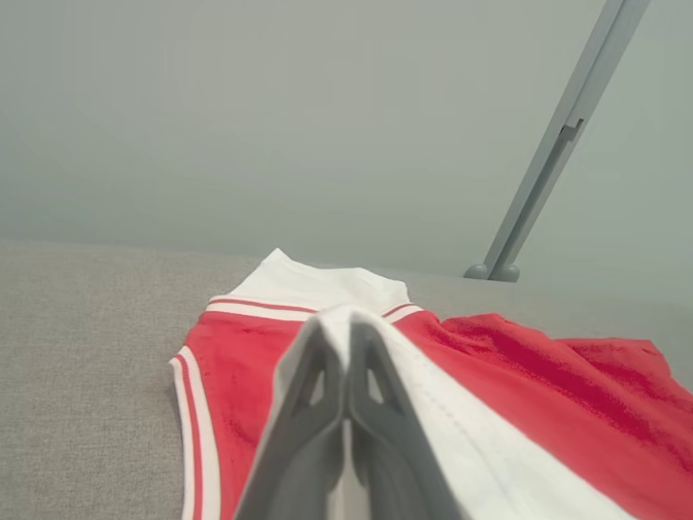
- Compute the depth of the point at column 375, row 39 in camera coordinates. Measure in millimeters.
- Close to 626 millimeters.
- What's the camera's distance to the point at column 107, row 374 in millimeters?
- Roughly 255 millimeters.
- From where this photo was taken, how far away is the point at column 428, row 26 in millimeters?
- Estimated at 637 millimeters.
